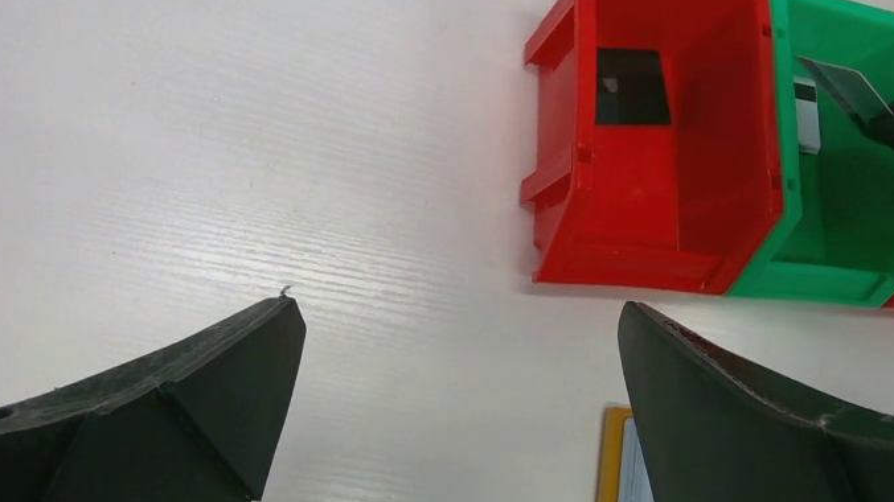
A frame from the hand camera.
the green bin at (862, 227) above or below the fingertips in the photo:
above
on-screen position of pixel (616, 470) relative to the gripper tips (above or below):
below
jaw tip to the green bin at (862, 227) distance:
347 mm
